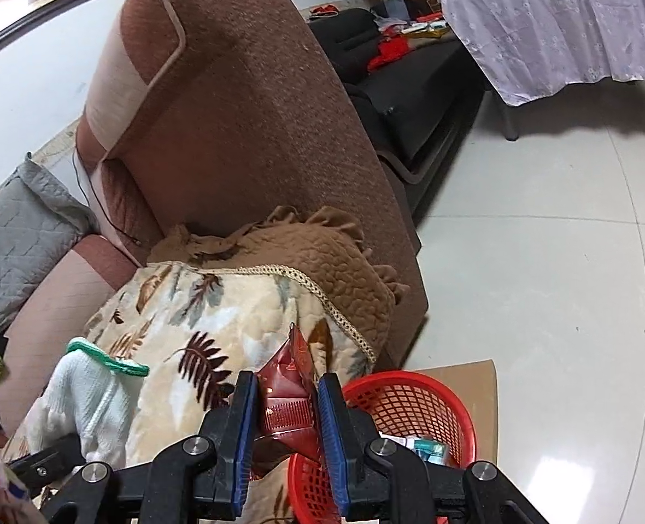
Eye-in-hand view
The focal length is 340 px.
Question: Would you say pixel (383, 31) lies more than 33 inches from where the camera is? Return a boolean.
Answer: True

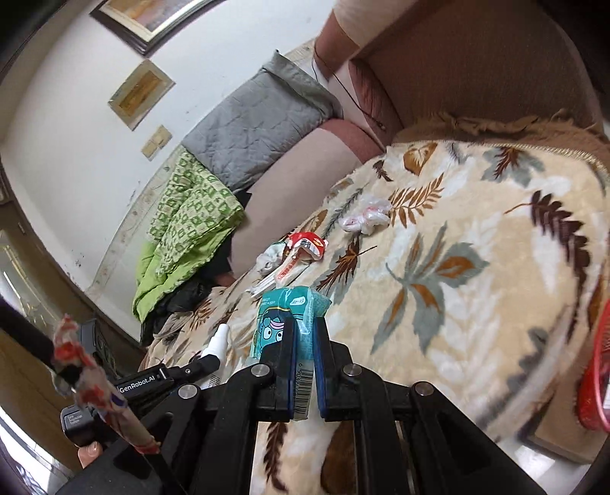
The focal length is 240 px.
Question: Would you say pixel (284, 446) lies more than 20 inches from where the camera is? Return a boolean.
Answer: False

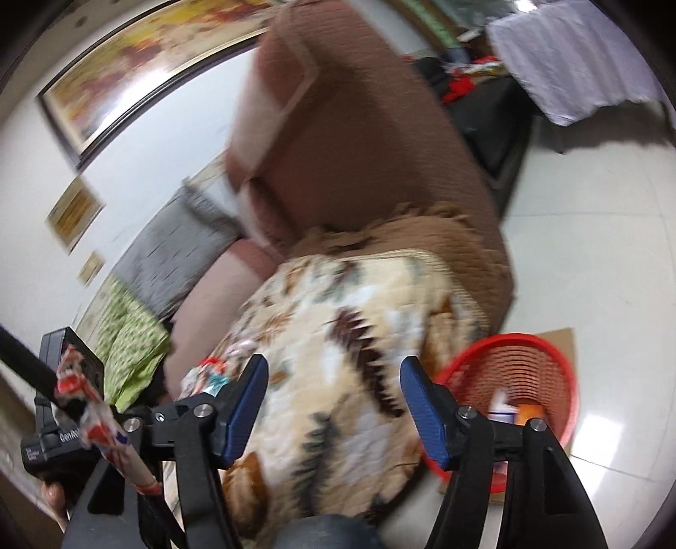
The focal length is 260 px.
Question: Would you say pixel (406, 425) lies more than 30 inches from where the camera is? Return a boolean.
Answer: False

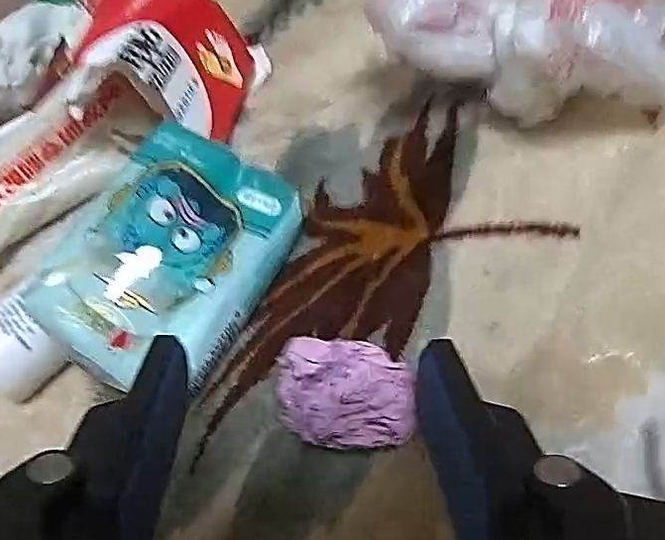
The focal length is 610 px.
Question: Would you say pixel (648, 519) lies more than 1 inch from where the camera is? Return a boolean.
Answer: True

